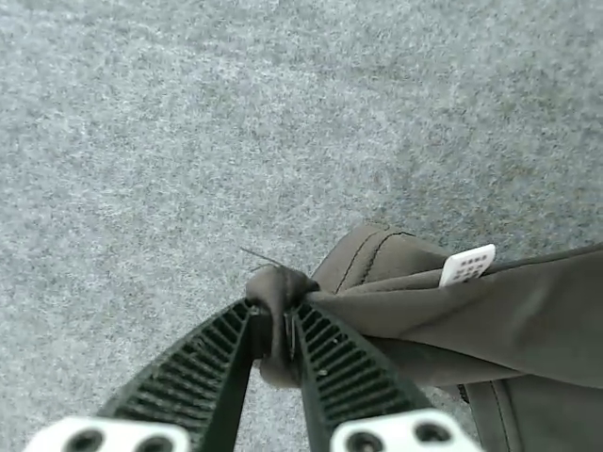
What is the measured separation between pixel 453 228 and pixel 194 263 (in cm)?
12.4

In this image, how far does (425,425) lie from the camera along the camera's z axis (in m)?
0.075

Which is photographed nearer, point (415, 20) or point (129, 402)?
point (129, 402)

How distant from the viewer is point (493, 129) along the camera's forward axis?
0.607 ft

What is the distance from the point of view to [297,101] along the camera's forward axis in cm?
19.5

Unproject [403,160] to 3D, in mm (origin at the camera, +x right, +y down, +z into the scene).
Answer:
(50, -28, 192)

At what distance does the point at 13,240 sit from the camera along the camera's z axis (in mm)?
227

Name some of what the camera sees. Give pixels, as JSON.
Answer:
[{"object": "white label", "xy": [468, 266]}]

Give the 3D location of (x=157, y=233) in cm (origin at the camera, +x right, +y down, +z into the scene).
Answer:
(-6.7, 0.5, 21.5)

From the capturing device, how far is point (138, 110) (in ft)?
0.679

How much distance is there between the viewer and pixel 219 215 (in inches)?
8.21

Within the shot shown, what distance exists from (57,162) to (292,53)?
5.09 inches

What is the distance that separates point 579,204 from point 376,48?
11.0 centimetres

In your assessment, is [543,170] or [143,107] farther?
[143,107]

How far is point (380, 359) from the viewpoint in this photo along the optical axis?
9.5 centimetres

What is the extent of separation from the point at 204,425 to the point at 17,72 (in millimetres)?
212

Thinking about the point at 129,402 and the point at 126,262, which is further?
the point at 126,262

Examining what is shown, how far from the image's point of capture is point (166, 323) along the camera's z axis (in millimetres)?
221
